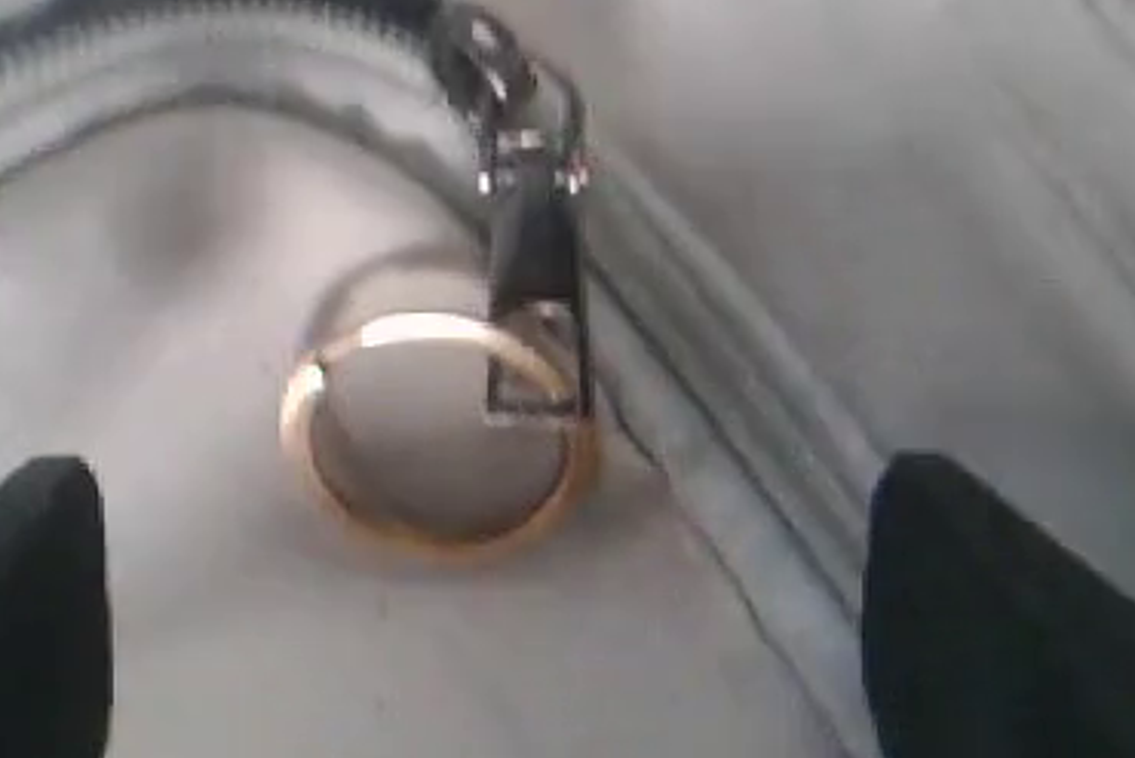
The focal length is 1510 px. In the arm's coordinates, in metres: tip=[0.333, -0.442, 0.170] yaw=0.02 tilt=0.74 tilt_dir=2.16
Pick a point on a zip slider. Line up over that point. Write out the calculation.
Zip slider: pixel (523, 105)
Going straight down, the gripper lands at: (644, 557)
Gap right in the picture ≈ -0.005 m
Gap up in the picture ≈ 0.043 m
Picture right, in the arm's axes = (cos(yaw), sin(yaw)) = (cos(0.02), sin(0.02)) = (1.000, 0.020)
Picture up, in the arm's axes = (-sin(yaw), cos(yaw)) = (-0.020, 1.000)
Move = gap right × picture right + gap up × picture up = -0.005 × (1.000, 0.020) + 0.043 × (-0.020, 1.000) = (-0.006, 0.043) m
Goal = tip + move = (0.333, -0.442) + (-0.006, 0.043) = (0.327, -0.399) m
Length of the move = √((-0.006)² + 0.043²) = 0.043 m
Already lined up (within 0.02 m)? 0.043 ≥ 0.02, so no
